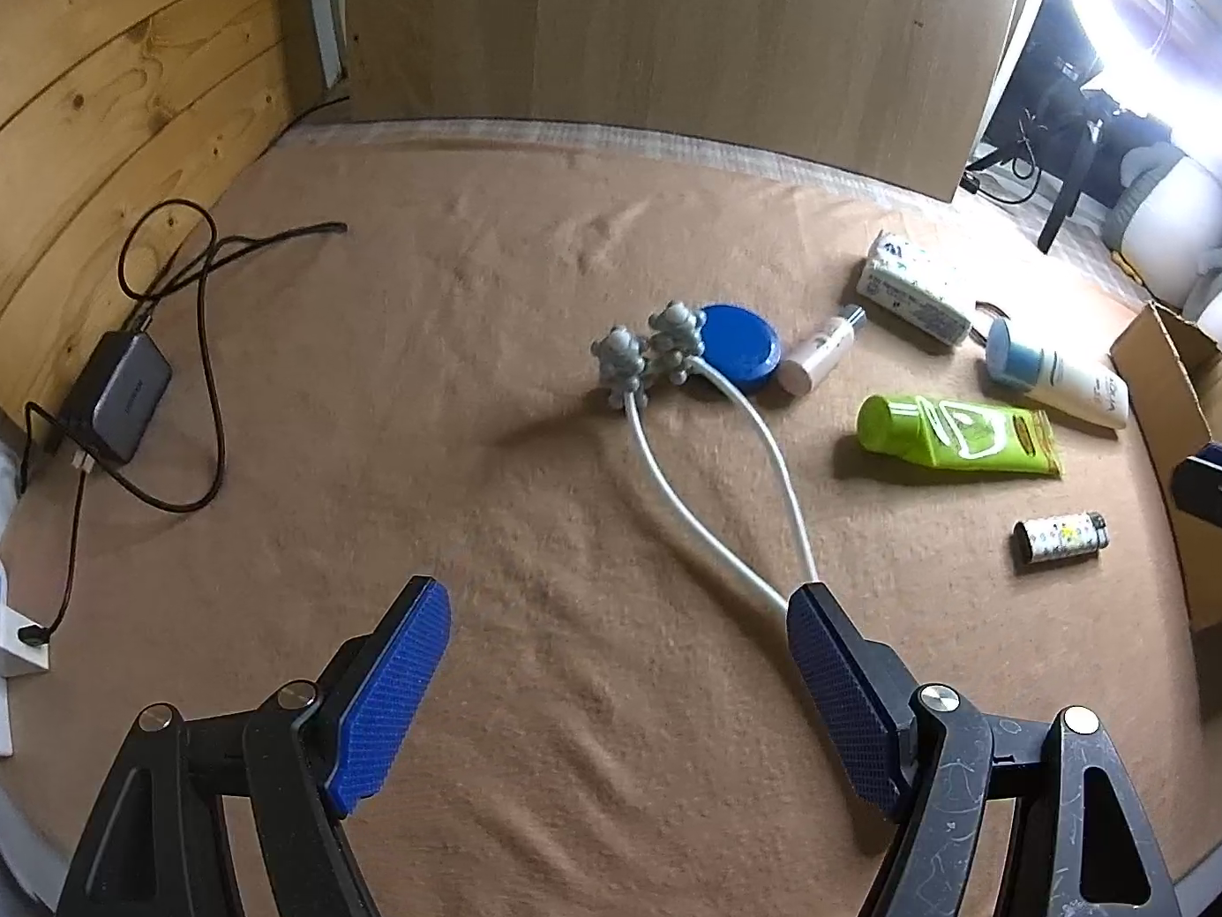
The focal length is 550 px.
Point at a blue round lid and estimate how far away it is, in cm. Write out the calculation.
Location: (738, 357)
Endpoints: (697, 309), (774, 372)
Size in the image = √((774 - 697)² + (372 - 309)²) = 99 px
Real size ≈ 5.1 cm
Distance = focal length · real size / size in the image = 550 · 5.1 / 99 = 28.3 cm
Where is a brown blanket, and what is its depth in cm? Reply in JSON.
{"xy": [457, 383], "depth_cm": 25.8}
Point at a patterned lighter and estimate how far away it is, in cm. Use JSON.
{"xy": [1061, 537], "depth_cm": 22.4}
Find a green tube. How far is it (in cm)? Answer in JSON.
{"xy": [955, 436], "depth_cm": 24.6}
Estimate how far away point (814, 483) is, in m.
0.243
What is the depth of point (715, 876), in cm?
15.3
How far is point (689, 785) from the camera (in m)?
0.173
